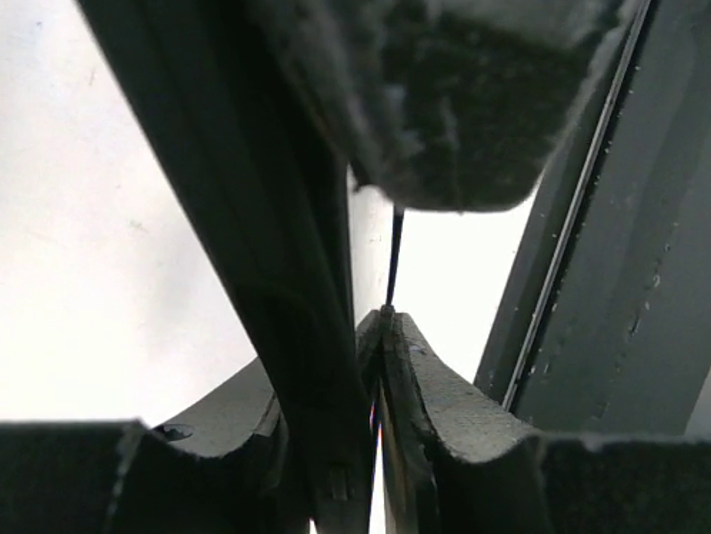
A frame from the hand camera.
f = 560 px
Who's closer to the camera, the surface at x=364, y=493 or the surface at x=117, y=144? Tell me briefly. Answer: The surface at x=364, y=493, it seems.
Quick sanity check: the surface at x=600, y=476 more than 50 mm out from the camera? Answer: Nope
ok so the surface at x=686, y=94 and the surface at x=326, y=516, which one is further away from the camera in this shot
Tell me briefly. Answer: the surface at x=686, y=94
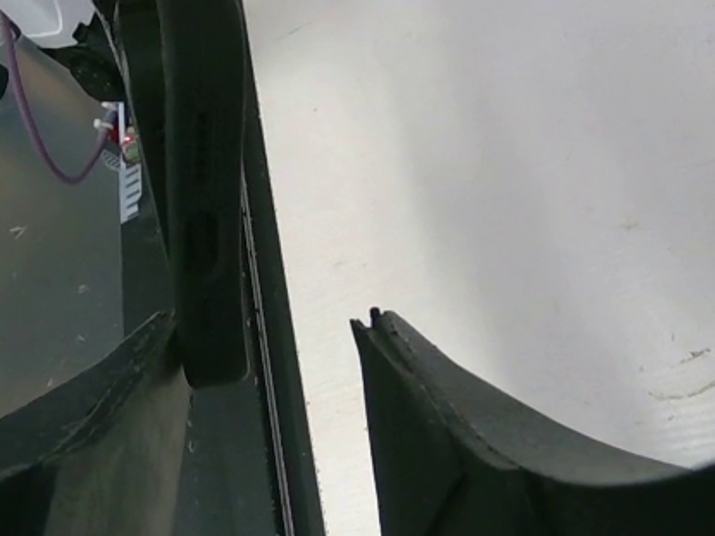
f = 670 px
Who's closer to the camera, the surface at x=54, y=436 or the surface at x=59, y=159? Tell me briefly. Answer: The surface at x=54, y=436, it seems.
Quick sanity check: the surface at x=583, y=38 more than 300 mm out from the camera? Answer: Yep
ok so the surface at x=584, y=230 and the surface at x=390, y=388, which one is further away from the camera in this shot
Tell me briefly. Answer: the surface at x=584, y=230
